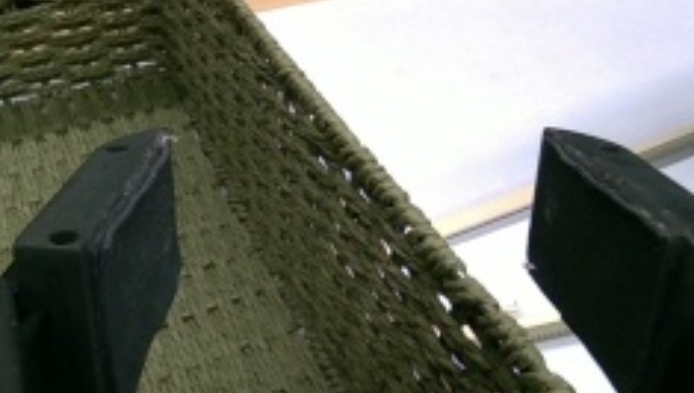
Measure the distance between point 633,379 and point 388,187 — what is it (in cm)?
10.2

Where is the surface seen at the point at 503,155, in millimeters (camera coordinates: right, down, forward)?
(93, -25, 385)

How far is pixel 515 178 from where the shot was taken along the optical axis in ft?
1.216

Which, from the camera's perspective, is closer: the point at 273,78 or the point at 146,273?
the point at 146,273

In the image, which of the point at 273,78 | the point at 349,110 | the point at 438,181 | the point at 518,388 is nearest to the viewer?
the point at 518,388

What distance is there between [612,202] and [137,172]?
0.065 metres

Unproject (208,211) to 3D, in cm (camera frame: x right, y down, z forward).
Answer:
(-7.0, 0.7, 32.3)

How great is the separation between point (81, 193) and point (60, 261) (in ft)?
0.049

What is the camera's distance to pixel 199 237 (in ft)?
1.016

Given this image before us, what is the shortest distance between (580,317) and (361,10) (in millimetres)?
434

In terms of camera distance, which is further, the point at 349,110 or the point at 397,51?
the point at 397,51

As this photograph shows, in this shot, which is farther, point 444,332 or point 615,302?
point 444,332

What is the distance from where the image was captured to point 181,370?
10.23 inches

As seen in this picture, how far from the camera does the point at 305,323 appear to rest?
0.273m

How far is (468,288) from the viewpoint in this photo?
0.511ft

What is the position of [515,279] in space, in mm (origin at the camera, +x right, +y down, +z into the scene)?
(81, 40, 317)

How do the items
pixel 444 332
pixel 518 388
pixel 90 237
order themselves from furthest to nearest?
pixel 444 332 > pixel 518 388 > pixel 90 237

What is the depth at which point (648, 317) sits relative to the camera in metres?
0.081

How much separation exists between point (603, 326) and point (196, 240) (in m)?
0.244

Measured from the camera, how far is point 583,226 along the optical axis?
9.4cm

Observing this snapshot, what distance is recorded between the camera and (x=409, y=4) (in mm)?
511

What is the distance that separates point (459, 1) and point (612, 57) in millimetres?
126

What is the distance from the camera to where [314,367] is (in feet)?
0.870
